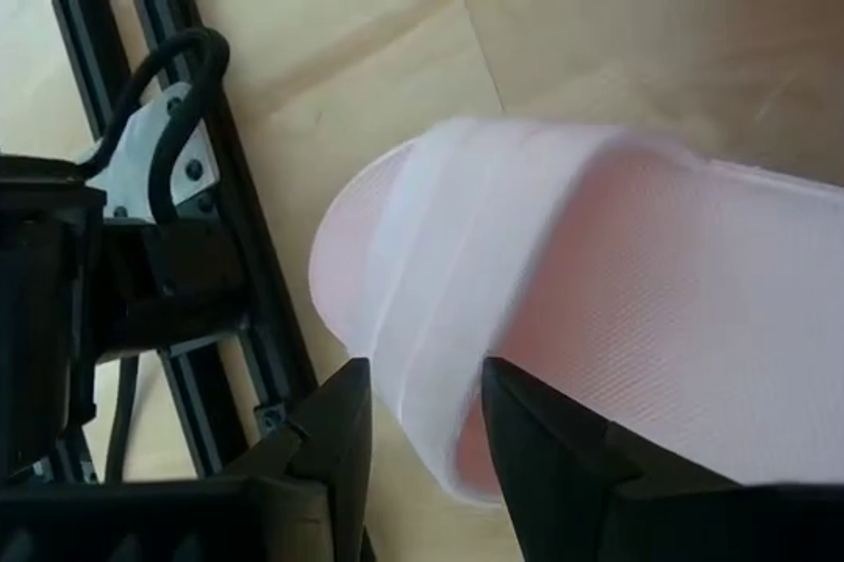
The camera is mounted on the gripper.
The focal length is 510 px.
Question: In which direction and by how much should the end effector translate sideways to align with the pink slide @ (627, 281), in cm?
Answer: Should be 5.9 cm to the right.

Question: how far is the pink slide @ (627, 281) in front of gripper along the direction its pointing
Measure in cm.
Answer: Approx. 3.7 cm.

